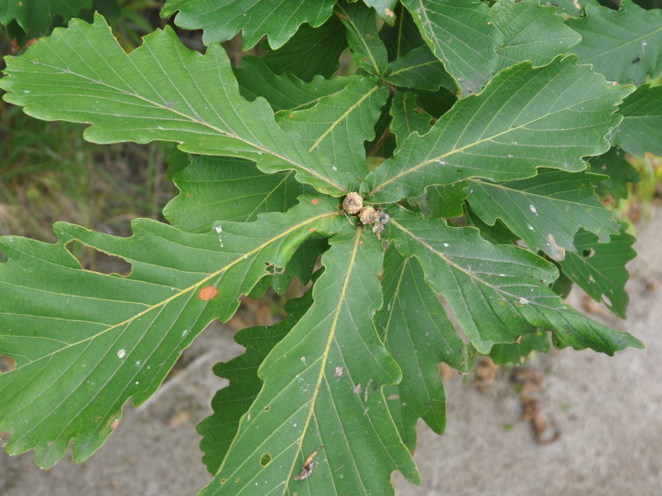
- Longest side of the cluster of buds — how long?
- 2.1 cm
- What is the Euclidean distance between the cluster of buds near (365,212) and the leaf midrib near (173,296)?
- 9.0 cm
